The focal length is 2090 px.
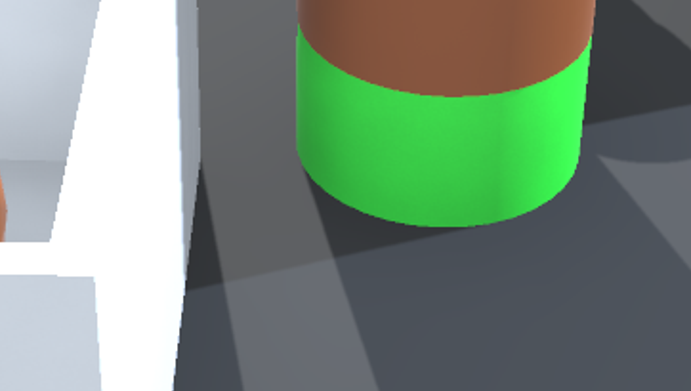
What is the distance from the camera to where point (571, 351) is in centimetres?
49.3

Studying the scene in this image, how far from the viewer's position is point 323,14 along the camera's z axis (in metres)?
0.512

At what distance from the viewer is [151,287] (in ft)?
1.378

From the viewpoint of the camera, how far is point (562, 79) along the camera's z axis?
51.9 cm
